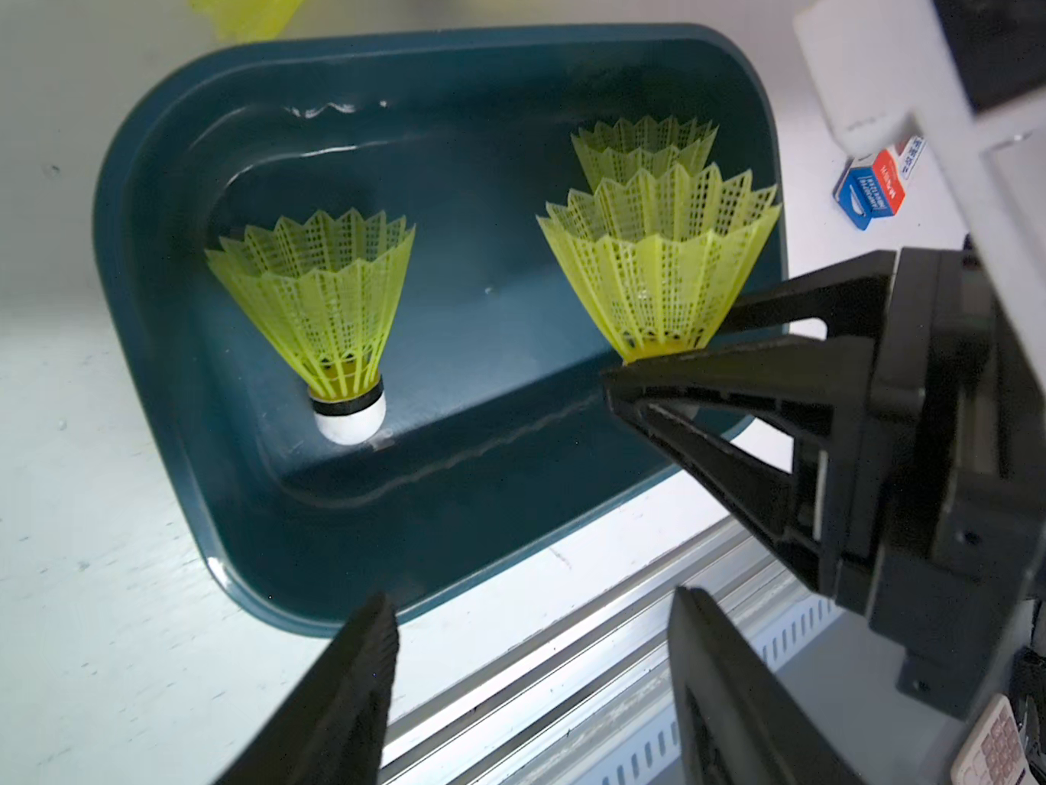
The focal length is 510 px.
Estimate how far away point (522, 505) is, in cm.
20.3
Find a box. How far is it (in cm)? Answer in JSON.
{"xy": [872, 182], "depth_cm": 35.2}
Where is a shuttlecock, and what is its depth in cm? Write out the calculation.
Pixel: (312, 277)
Edge pixels: (277, 350), (407, 261)
Apparent size = √((407 − 277)² + (350 − 261)²) = 158 px
Actual size ≈ 4.8 cm
Depth = focal length × actual size / apparent size = 510 × 4.8 / 158 = 15.5 cm
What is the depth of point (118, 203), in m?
0.120
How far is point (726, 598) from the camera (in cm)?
34.4
